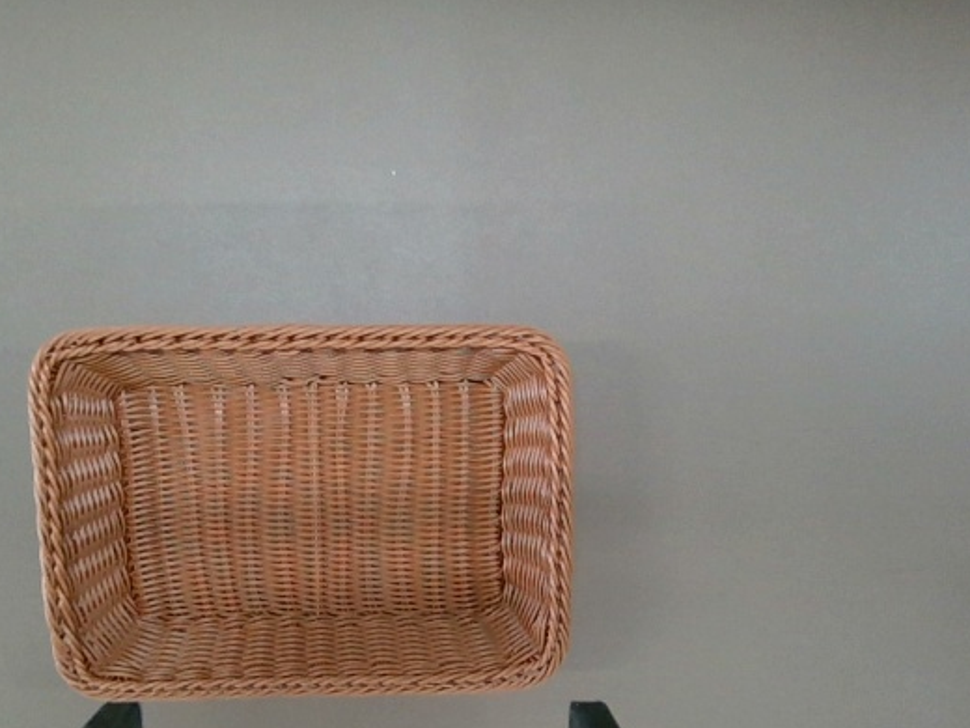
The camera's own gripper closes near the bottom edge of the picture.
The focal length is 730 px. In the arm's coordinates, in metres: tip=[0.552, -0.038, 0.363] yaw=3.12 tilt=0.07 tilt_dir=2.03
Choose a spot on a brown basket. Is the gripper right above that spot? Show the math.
Brown basket: pixel (306, 336)
Where the gripper would land: (371, 456)
Error right in the picture ≈ -0.036 m
Error up in the picture ≈ 0.085 m
Picture right, in the arm's axes = (cos(yaw), sin(yaw)) = (cos(3.12), sin(3.12)) = (-1.000, 0.022)
Picture up, in the arm's axes = (-sin(yaw), cos(yaw)) = (-0.022, -1.000)
Move = error right × picture right + error up × picture up = -0.036 × (-1.000, 0.022) + 0.085 × (-0.022, -1.000) = (0.034, -0.086) m
Goal = tip + move = (0.552, -0.038) + (0.034, -0.086) = (0.586, -0.124) m
Distance to move = √(0.034² + (-0.086)²) = 0.092 m
Lined up (within 0.02 m)? 0.092 ≥ 0.02, so no
